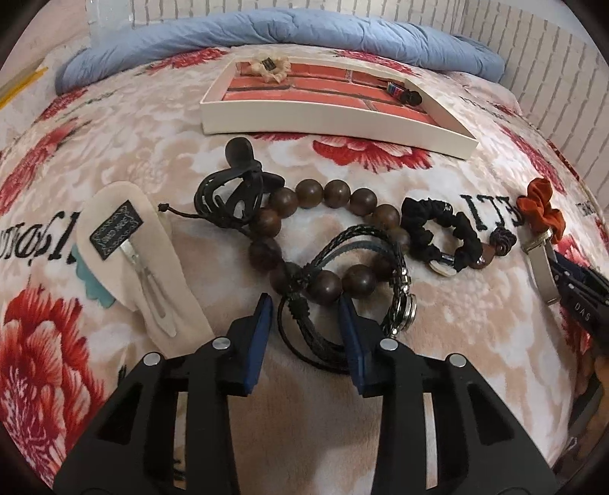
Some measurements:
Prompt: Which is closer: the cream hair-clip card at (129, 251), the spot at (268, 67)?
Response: The cream hair-clip card

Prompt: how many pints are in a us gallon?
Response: there are 8 pints in a us gallon.

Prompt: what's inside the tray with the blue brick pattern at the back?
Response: the brick pattern is actually red, and there are a couple of small items on it, one pale and one dark.

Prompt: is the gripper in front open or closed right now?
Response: it's open

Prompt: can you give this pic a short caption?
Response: bracelets and hair accessories on a floral blanket

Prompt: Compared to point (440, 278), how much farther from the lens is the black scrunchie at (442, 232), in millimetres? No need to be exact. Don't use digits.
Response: Twenty-eight millimetres

